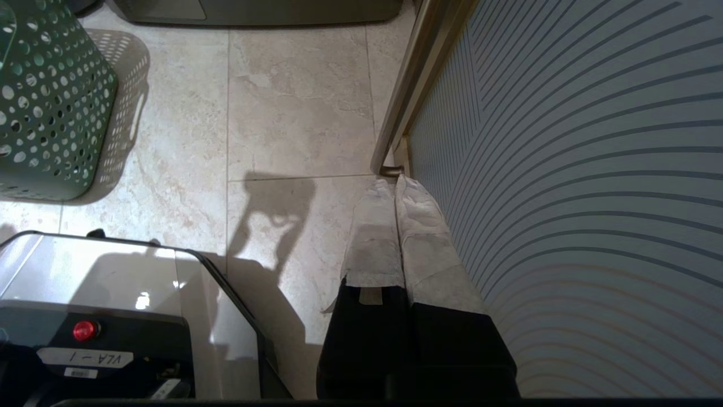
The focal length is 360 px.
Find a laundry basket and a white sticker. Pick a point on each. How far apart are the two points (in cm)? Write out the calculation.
Laundry basket: pixel (59, 79), depth ≈ 62.3 cm
White sticker: pixel (69, 356), depth ≈ 47.4 cm
Gap across the image ≈ 44.4 cm
Depth gap = 62.3 - 47.4 = 14.9 cm
Straight-line distance = √(gap across the image² + depth gap²) = √(44.4² + 14.9²) = 46.8 cm
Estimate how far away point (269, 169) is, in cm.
82.0
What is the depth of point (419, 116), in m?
0.651
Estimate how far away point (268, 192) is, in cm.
80.7
